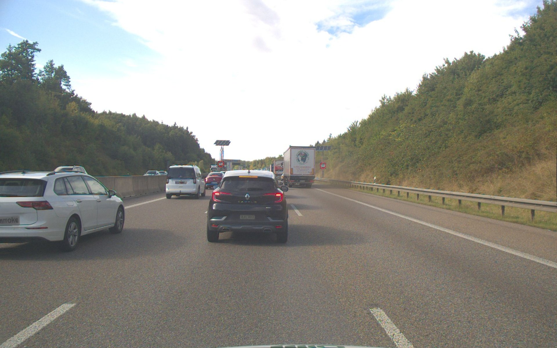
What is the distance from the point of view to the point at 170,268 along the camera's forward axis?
7.42 m

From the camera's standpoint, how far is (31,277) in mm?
6820

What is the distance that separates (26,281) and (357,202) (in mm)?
18942

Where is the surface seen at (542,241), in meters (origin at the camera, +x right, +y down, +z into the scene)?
(6.07, 1.56, 10.95)

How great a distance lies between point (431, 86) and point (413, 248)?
60.2 m

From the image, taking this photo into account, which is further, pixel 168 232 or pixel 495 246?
pixel 168 232

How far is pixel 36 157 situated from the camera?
6281cm

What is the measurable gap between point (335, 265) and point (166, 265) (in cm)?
280

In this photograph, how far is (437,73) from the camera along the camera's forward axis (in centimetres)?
6854

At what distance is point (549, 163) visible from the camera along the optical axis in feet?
77.4

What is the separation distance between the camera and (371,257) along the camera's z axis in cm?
874

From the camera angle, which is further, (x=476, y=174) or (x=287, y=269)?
(x=476, y=174)

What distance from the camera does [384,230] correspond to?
12.8 metres

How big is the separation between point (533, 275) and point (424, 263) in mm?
1653

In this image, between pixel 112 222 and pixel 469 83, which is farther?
pixel 469 83

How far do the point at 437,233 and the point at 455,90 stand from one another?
44127 mm

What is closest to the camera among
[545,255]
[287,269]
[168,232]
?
[287,269]

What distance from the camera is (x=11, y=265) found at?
25.0 feet

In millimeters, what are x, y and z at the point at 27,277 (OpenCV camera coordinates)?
(-3681, 1461, 6734)

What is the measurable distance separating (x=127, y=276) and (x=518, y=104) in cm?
3742

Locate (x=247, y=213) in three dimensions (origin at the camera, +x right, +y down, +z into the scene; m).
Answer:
(-0.75, 0.83, 9.78)

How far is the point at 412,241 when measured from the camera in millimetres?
10763

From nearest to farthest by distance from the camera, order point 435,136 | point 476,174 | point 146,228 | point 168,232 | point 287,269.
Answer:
point 287,269 → point 168,232 → point 146,228 → point 476,174 → point 435,136
